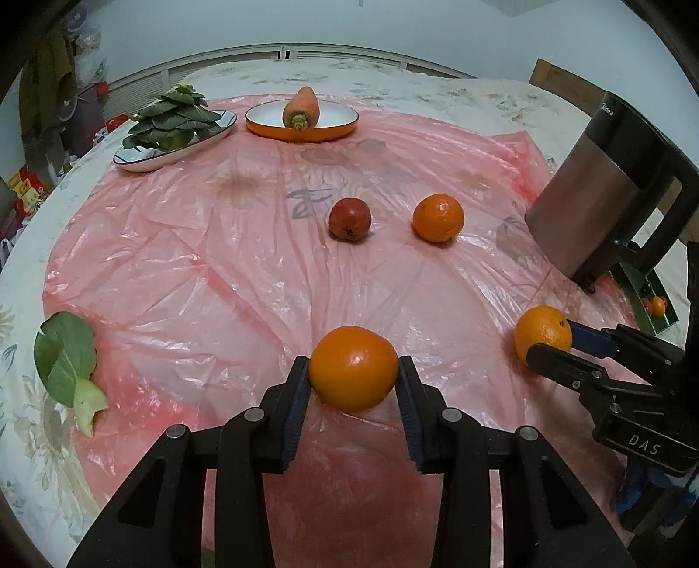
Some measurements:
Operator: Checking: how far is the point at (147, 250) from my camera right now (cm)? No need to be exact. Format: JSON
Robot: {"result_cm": 15}
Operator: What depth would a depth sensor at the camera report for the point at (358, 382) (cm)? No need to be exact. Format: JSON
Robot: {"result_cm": 10}
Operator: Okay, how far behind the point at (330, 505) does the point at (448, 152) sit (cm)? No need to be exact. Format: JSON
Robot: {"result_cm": 24}
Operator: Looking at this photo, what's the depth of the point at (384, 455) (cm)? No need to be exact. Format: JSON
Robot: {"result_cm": 11}
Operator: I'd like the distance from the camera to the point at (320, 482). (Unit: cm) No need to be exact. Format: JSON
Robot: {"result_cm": 10}
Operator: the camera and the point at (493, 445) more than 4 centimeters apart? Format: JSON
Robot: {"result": true}
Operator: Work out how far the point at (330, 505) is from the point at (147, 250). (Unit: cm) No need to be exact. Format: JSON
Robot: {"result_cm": 20}
